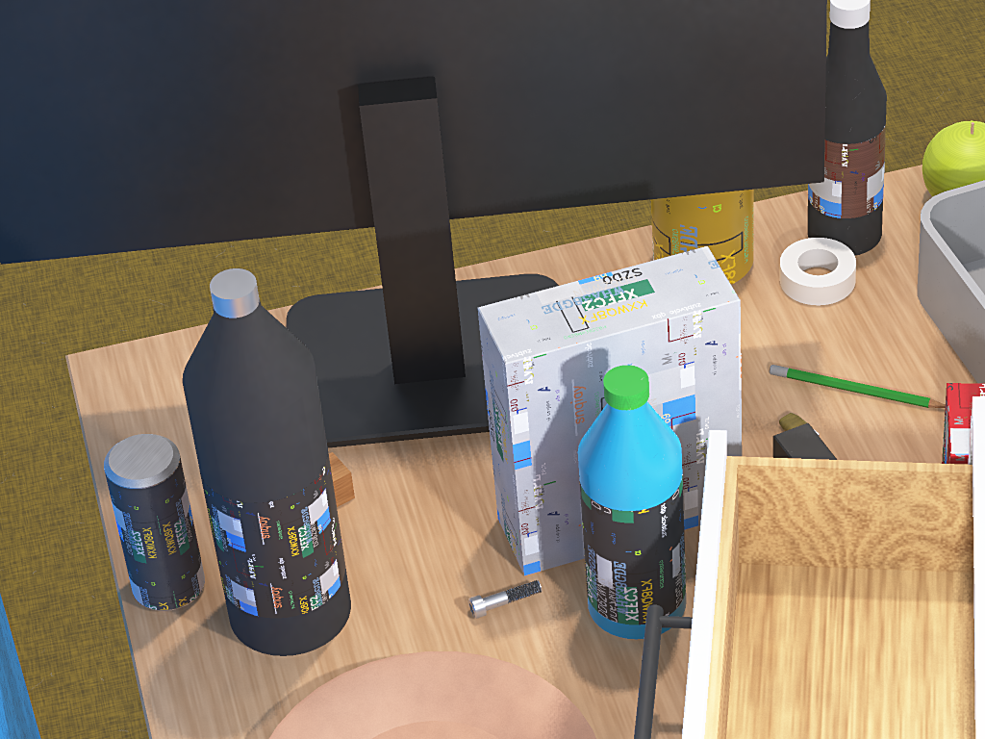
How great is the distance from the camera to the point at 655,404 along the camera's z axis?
1937mm

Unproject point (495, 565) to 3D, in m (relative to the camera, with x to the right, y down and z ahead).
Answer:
(0.002, 0.141, 2.019)

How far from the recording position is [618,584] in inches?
75.69

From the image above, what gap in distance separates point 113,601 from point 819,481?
1439mm

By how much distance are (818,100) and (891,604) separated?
371mm

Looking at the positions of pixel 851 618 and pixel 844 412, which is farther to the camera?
pixel 844 412

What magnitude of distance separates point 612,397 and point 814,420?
1.051 ft

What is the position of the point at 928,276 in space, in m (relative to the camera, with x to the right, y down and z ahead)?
(0.337, -0.072, 2.159)

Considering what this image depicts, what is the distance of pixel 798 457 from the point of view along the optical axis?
79.98 inches

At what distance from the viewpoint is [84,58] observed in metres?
1.955

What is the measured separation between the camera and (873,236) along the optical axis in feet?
7.335

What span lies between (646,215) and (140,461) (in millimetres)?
1761

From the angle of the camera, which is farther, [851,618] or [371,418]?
[371,418]

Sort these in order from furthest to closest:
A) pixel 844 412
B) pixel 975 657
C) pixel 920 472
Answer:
pixel 844 412 > pixel 920 472 > pixel 975 657

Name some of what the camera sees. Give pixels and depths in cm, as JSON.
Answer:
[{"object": "bolt", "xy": [501, 598], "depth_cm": 197.9}]

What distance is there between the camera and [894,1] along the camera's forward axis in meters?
3.916

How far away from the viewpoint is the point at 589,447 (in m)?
1.867

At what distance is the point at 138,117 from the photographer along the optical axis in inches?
78.47
